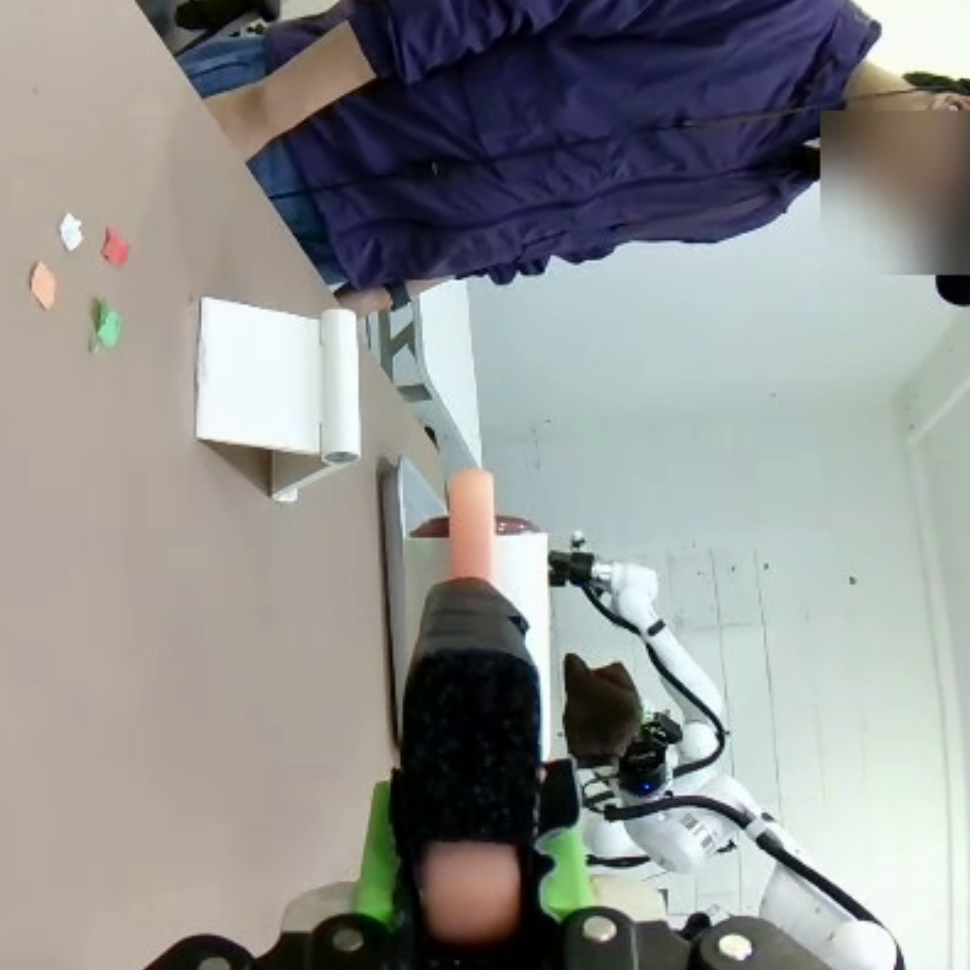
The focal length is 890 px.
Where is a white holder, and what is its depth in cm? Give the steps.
Pixel: (273, 374)
Opposite edges: (197, 400), (357, 400)
Size in pixels = 357 - 197 = 160 px
True size ≈ 10.8 cm
Distance from the camera = focal length × true size / size in pixels = 890 × 10.8 / 160 = 60.1 cm
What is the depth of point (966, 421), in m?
3.14
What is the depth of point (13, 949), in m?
0.32
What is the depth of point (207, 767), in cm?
52.0
